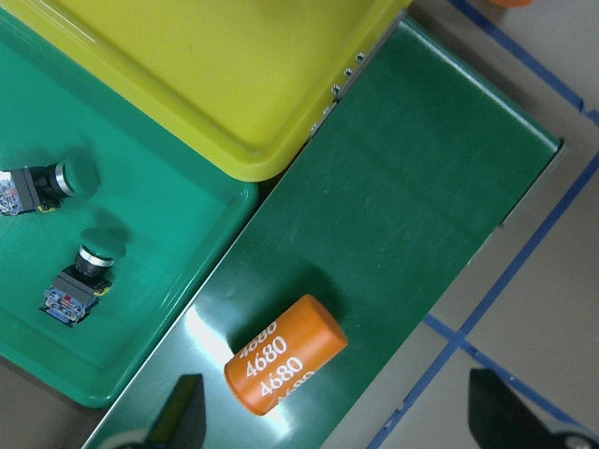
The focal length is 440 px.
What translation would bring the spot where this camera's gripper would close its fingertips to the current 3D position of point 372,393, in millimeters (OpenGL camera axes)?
(56, -103, -255)

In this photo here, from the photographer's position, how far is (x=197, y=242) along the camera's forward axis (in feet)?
1.270

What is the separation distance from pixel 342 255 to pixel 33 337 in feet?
0.943

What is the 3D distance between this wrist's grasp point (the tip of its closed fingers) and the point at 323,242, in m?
0.166

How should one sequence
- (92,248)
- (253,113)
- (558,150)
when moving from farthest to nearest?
(253,113)
(92,248)
(558,150)

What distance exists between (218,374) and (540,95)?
361mm

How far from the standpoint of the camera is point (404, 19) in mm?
307

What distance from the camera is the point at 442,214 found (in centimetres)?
32.0

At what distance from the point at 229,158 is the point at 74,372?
236 millimetres

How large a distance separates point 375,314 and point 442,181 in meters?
0.110

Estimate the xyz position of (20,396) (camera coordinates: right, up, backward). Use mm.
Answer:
(-260, -159, -400)

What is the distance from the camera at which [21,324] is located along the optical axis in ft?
1.276

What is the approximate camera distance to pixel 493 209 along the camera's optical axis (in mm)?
320

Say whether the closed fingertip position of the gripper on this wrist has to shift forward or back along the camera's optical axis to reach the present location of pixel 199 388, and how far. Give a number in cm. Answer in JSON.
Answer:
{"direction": "back", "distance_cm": 2.2}

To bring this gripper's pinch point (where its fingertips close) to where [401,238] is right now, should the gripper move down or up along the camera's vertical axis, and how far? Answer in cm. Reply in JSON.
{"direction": "up", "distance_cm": 4.7}

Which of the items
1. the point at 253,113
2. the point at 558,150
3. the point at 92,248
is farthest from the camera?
the point at 253,113

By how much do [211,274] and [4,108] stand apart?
0.234 meters

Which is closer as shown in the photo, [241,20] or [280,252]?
[280,252]

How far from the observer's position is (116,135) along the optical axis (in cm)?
37.2

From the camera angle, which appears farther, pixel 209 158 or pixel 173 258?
pixel 173 258

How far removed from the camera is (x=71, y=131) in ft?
1.215

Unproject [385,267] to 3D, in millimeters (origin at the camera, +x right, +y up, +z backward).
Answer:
(62, -32, -323)

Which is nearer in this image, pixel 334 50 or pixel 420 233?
pixel 420 233

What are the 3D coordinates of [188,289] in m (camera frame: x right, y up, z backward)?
(-0.094, -0.054, -0.363)

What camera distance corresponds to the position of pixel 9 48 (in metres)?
0.358

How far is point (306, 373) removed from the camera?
0.288m

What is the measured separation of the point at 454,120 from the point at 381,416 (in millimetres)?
283
